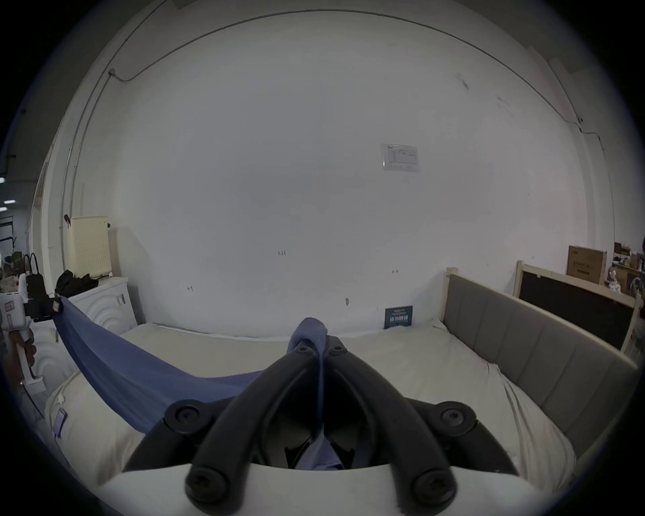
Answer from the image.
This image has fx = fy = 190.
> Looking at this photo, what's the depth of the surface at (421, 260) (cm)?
100.5cm
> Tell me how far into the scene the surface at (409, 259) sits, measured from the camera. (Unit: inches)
39.5in
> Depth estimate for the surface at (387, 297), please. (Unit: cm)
103.0cm
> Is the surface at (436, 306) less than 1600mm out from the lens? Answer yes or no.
yes
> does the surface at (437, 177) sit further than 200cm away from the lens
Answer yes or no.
no
